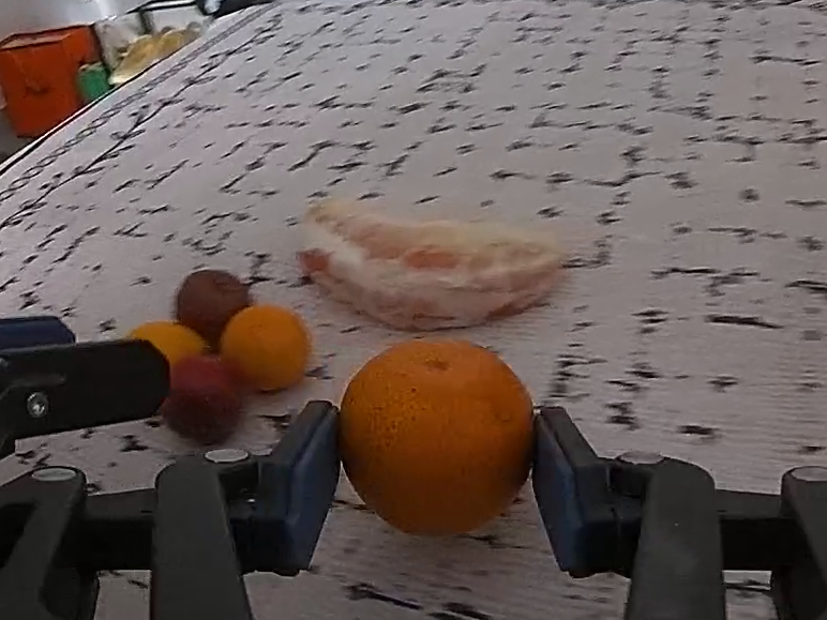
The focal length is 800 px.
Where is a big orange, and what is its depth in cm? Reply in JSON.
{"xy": [437, 435], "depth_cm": 12.2}
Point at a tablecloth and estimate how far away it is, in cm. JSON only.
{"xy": [633, 81], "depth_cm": 33.7}
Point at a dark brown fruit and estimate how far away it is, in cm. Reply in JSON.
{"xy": [212, 306], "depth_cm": 22.9}
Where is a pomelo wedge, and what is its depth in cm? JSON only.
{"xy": [435, 263], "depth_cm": 22.5}
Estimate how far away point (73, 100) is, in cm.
218.5
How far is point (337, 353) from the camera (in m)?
0.227
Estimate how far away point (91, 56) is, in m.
2.111
